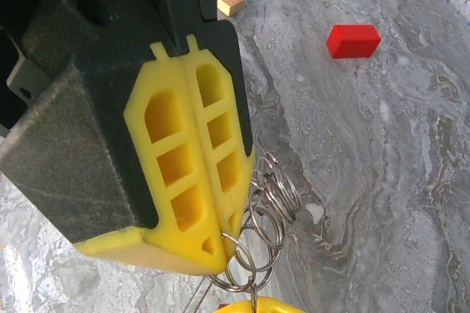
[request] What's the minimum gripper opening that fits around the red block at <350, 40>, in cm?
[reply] 3.9 centimetres
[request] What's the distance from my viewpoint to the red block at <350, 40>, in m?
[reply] 0.409 metres
